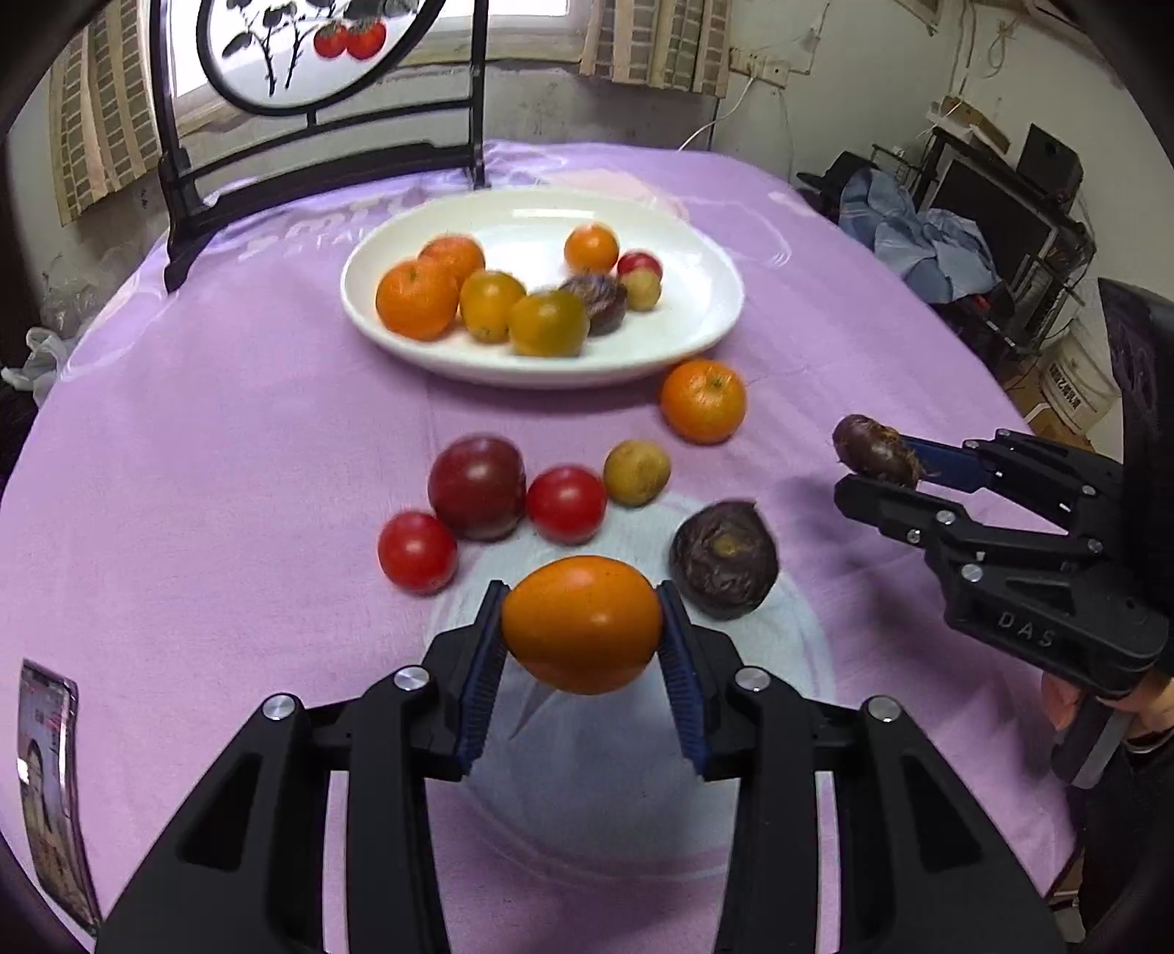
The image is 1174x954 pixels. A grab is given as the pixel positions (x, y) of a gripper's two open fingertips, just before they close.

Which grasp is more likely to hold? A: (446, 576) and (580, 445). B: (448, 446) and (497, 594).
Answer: B

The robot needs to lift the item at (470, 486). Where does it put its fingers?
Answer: [[437, 448], [525, 569]]

